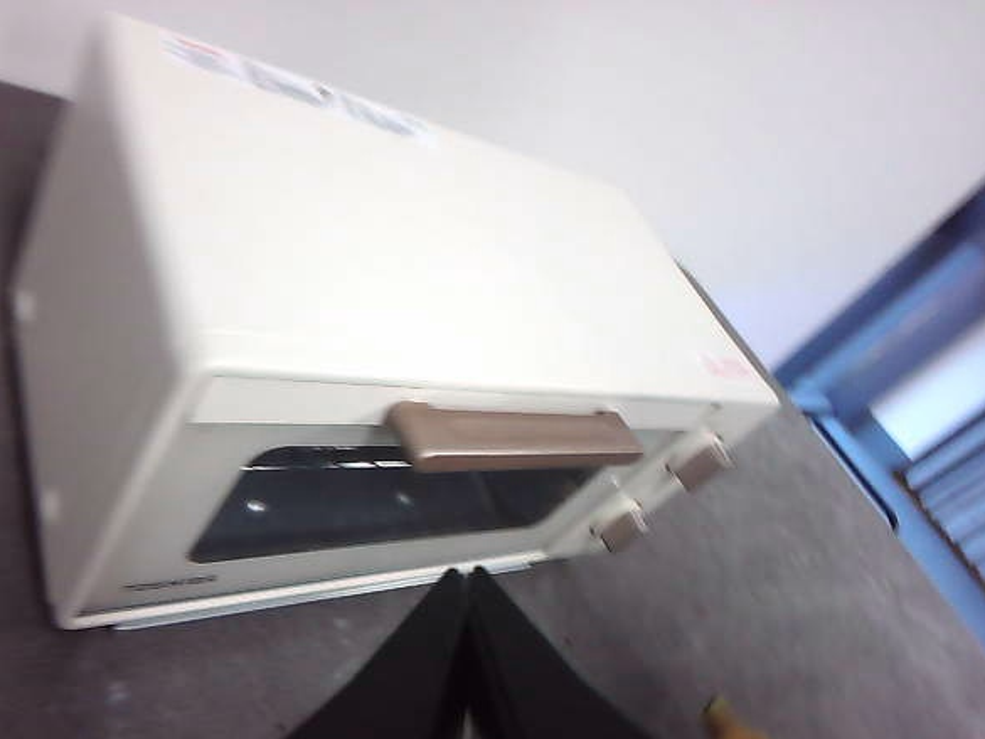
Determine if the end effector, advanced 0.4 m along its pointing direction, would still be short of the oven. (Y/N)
N
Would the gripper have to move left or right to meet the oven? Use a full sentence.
To grasp the oven, the jaws have to slide left.
